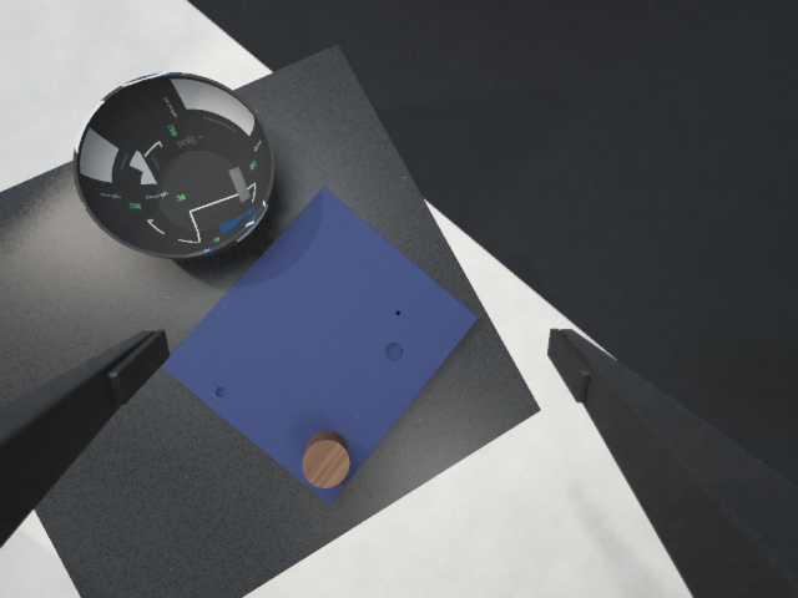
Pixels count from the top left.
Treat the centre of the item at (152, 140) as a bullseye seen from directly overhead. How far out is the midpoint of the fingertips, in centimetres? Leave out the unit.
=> 18
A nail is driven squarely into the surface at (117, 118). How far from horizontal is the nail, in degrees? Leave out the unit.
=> 16
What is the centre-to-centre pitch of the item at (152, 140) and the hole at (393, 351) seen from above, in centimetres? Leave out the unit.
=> 21
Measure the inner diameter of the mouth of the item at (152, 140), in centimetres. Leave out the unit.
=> 13
